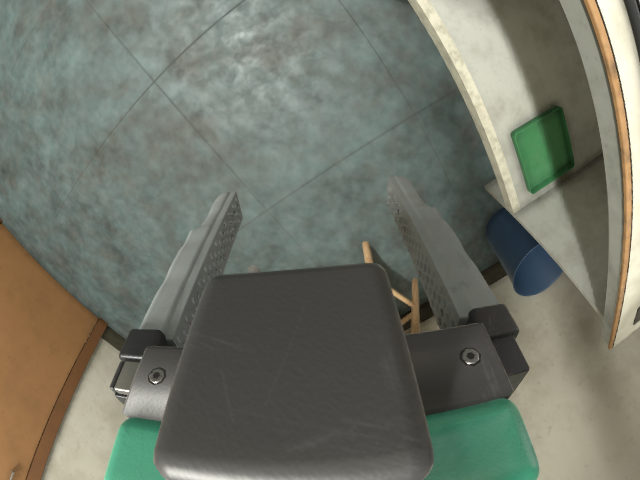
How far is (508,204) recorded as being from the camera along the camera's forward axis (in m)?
0.88

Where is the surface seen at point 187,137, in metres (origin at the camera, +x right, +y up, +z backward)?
(-0.439, 0.340, -0.932)

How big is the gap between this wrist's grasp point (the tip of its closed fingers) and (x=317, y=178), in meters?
0.89

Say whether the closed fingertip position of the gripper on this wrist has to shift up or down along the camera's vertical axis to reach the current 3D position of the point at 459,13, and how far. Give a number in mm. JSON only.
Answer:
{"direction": "up", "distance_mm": 523}

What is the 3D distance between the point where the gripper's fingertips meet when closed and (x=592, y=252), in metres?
0.84

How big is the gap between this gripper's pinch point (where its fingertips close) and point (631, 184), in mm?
376

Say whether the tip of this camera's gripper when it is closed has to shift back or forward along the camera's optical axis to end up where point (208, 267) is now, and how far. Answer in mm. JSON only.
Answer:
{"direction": "back", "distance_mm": 52}

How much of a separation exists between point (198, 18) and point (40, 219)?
3.844ft

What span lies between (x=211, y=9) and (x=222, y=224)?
929 millimetres

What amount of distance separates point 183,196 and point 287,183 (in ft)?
1.27

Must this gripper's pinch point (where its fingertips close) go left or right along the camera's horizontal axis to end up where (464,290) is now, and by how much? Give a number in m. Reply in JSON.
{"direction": "right", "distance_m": 0.047}

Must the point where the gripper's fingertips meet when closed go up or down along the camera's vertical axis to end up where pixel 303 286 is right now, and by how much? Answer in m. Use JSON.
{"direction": "down", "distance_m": 0.030}

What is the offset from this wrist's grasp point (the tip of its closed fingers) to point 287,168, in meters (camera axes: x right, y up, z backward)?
(-0.104, 0.214, -0.844)

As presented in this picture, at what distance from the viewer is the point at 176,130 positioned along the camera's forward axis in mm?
915

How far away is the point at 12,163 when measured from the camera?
894 millimetres

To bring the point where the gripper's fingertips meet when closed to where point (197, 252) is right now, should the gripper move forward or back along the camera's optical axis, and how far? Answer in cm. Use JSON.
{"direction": "back", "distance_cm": 5.2}

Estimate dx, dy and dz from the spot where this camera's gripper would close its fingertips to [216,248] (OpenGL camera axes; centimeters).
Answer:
(-4.0, -2.7, 4.1)

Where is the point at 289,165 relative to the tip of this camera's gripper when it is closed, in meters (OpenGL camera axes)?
(-0.097, 0.222, -0.838)

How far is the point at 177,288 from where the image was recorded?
0.321ft

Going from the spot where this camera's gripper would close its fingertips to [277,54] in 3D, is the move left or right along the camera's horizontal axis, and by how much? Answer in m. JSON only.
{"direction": "left", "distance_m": 0.122}
